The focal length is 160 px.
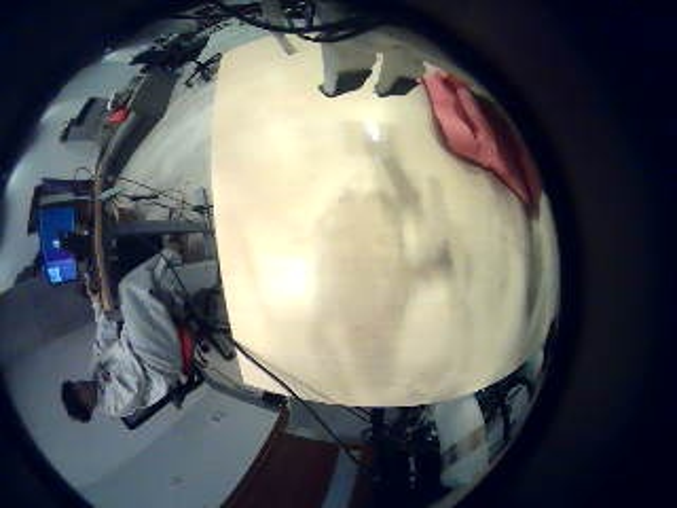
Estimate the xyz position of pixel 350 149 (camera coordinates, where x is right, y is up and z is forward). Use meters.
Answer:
(0.076, 0.138, 0.124)

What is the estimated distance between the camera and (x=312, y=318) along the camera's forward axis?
0.186 metres

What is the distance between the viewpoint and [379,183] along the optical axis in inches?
4.84

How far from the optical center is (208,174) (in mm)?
1082

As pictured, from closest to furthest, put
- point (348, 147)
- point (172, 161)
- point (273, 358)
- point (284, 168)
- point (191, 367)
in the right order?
point (348, 147) < point (284, 168) < point (273, 358) < point (191, 367) < point (172, 161)

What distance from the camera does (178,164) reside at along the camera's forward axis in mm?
1182

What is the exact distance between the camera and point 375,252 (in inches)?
5.59

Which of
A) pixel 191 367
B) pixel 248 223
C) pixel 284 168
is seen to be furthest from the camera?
pixel 191 367

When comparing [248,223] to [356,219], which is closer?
[356,219]

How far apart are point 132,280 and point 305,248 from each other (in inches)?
30.62

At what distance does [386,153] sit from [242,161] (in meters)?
0.170

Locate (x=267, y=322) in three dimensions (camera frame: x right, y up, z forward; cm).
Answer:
(-1.3, -5.7, 21.3)

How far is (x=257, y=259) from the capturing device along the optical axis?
0.645ft

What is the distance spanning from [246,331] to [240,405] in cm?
163.8

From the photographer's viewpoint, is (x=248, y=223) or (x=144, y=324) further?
(x=144, y=324)

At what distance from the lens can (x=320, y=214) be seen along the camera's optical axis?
0.508ft

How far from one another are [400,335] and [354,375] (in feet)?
0.270

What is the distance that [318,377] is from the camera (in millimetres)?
202

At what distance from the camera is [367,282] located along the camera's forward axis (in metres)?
0.152

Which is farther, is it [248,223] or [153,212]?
[153,212]

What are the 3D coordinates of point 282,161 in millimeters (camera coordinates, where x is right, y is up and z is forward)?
(6, 138, 155)

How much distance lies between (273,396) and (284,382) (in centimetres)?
128.0

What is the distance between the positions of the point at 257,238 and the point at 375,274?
0.141m
